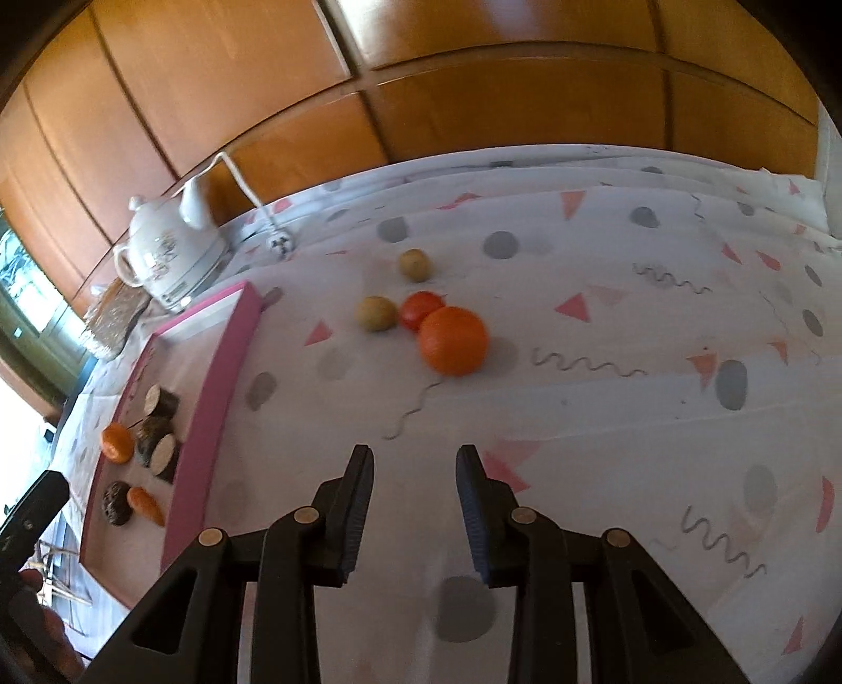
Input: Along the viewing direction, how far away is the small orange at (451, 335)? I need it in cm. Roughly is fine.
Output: Approximately 16 centimeters
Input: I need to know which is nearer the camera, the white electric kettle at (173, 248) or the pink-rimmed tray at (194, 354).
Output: The pink-rimmed tray
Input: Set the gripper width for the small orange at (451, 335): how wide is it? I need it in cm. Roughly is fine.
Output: Approximately 4 centimeters
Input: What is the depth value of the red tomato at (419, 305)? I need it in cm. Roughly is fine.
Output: Approximately 19 centimeters
